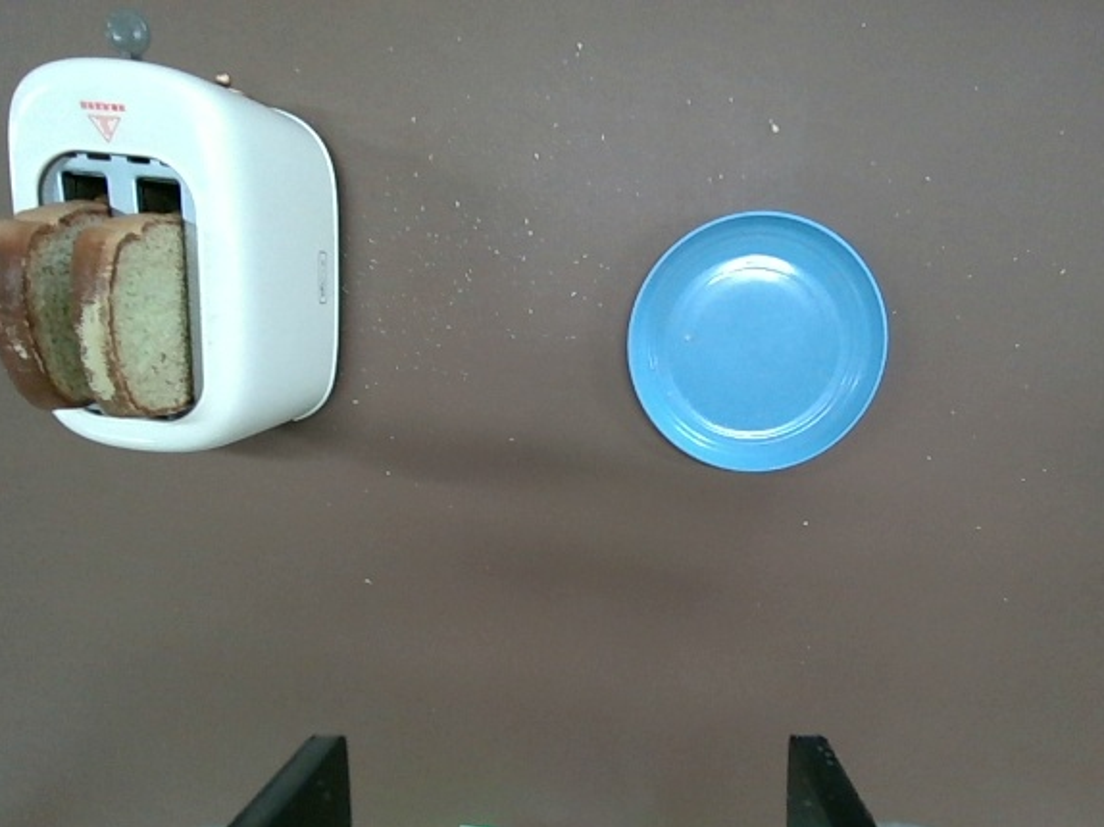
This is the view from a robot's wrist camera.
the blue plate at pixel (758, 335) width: 7.7 in.
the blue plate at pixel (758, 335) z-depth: 22.9 in.
